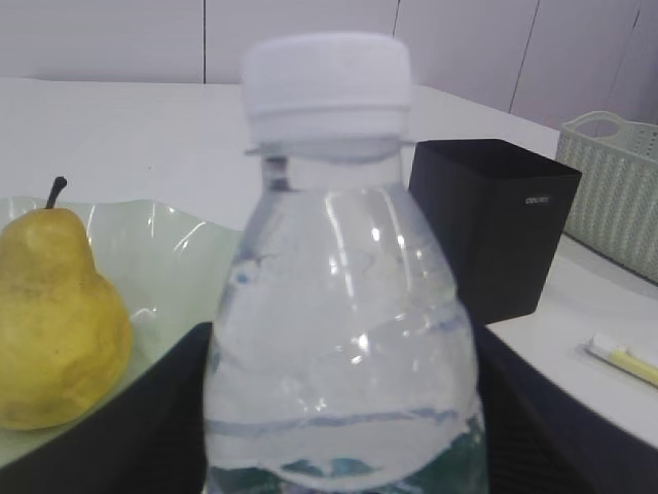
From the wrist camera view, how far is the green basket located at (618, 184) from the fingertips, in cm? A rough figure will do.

40

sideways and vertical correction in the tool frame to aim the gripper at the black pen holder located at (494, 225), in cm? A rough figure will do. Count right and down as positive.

9, 3

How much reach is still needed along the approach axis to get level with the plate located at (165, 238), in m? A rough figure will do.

0.18

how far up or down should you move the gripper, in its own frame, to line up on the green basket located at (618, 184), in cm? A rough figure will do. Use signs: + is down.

5

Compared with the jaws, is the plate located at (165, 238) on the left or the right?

left

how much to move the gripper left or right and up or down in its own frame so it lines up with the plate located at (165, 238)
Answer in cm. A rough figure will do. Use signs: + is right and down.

-10, 4

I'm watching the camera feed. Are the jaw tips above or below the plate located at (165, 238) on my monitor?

below

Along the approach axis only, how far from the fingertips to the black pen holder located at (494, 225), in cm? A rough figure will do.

18

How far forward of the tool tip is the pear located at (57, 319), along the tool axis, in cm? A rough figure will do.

7

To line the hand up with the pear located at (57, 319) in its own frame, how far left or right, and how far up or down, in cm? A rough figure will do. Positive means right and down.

-11, 3

